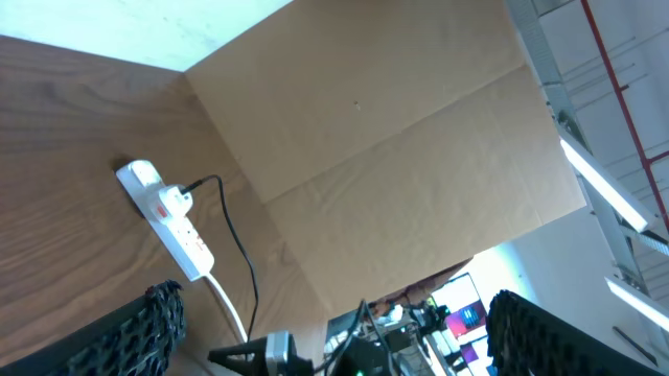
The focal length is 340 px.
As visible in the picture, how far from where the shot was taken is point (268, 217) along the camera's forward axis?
37.67 inches

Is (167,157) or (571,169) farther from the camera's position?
(571,169)

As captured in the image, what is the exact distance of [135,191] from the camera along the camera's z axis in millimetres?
501

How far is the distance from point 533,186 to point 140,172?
2.903ft

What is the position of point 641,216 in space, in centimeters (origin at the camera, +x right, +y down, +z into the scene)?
(205.6, 19.6, 226.9)

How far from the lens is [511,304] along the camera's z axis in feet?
0.287

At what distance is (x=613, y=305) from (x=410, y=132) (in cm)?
370.4

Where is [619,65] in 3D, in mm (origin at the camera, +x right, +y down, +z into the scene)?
(2109, -917, 2510)

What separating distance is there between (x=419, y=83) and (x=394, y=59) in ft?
0.279

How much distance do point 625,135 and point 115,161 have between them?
3.333 metres

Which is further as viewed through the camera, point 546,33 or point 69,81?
point 546,33

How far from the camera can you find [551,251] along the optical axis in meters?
3.227

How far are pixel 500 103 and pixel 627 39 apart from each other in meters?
2.529

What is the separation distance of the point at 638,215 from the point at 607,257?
3.763ft

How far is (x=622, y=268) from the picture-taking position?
3.107 metres

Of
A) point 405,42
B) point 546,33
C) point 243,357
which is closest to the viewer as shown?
point 243,357

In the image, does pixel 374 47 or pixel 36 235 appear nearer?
pixel 36 235

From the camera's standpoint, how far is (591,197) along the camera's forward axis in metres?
2.999

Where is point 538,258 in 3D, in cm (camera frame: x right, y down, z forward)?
(194.9, 68.4, 325.6)

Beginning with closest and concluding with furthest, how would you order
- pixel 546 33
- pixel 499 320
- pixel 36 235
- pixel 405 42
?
pixel 499 320
pixel 36 235
pixel 405 42
pixel 546 33

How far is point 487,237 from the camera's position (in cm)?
91.9

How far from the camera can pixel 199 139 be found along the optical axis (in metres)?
0.793

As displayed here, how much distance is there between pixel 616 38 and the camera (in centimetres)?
246.9
